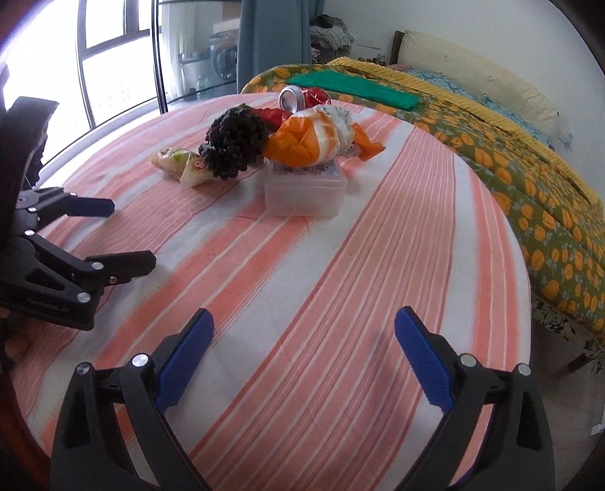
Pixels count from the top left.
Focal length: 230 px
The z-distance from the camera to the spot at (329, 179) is 15.8 cm.
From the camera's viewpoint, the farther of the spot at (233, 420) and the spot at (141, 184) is the spot at (141, 184).
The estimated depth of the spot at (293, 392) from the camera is 9.7 cm.
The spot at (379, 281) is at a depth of 14.2 cm.
